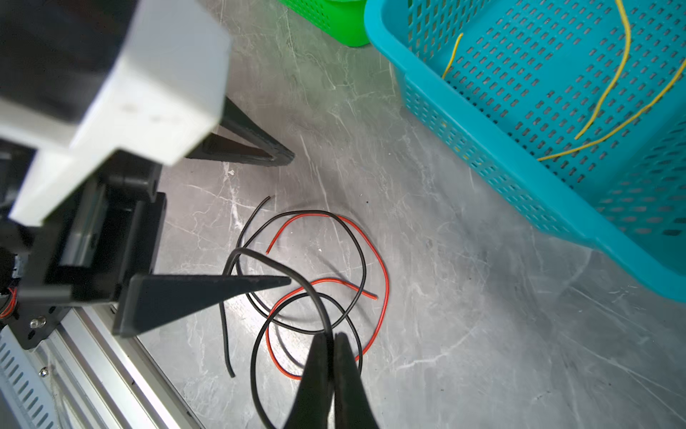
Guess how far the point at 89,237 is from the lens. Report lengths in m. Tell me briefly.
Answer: It's roughly 0.096 metres from the lens.
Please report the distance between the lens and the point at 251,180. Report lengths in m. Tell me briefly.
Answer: About 0.282 metres from the camera.
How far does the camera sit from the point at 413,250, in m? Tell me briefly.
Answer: Maybe 0.244 metres.
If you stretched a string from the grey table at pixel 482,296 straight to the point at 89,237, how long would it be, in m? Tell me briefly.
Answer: approx 0.281 metres
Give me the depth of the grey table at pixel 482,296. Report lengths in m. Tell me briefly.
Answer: Estimated at 0.229 metres.
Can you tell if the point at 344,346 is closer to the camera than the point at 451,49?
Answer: yes
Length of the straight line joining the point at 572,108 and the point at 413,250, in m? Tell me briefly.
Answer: About 0.209 metres apart.
